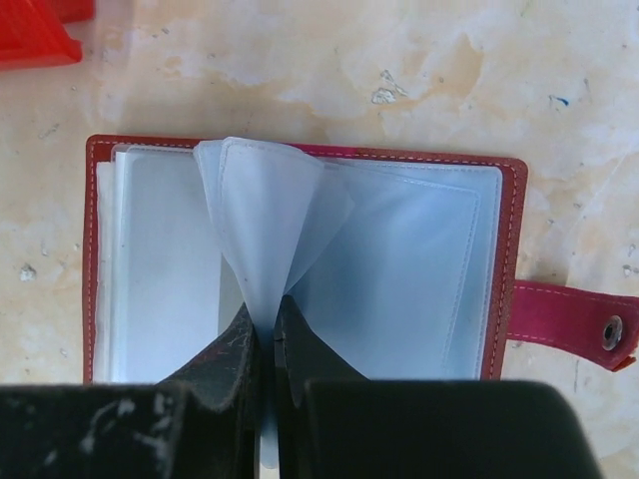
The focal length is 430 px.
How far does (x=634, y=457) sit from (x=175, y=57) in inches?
8.78

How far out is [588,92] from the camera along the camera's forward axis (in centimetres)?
14.9

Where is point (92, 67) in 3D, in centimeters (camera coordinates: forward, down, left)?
(17.1, -7.1, 9.4)

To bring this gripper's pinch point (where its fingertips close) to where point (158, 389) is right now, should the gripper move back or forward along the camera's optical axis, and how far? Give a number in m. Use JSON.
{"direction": "back", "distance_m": 0.116}

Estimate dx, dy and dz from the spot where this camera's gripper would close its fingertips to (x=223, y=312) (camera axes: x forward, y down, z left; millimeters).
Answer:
(7, 5, 19)

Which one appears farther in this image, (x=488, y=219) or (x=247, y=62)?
(x=247, y=62)

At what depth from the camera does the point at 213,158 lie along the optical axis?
118mm

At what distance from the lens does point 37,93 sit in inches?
6.91

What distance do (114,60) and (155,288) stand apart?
0.10 meters

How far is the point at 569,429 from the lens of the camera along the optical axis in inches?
1.31

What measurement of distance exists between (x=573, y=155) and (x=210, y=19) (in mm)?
140

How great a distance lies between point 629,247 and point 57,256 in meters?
0.22

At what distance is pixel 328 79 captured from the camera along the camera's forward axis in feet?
0.52

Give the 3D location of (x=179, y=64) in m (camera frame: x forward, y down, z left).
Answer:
(0.166, -0.069, 0.056)

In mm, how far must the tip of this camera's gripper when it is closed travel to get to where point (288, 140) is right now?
61

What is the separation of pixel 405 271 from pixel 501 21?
0.09 meters

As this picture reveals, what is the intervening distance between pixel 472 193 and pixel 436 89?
4.2cm

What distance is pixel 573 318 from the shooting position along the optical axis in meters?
0.14

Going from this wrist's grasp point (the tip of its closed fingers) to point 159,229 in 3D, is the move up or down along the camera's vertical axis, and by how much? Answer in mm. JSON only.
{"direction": "up", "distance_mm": 25}

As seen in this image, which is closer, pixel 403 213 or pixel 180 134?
pixel 403 213

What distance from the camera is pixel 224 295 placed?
154 millimetres

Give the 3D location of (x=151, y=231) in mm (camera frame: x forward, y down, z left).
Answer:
(155, -3, 62)

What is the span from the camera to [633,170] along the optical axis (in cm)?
15.0

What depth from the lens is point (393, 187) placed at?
141 millimetres
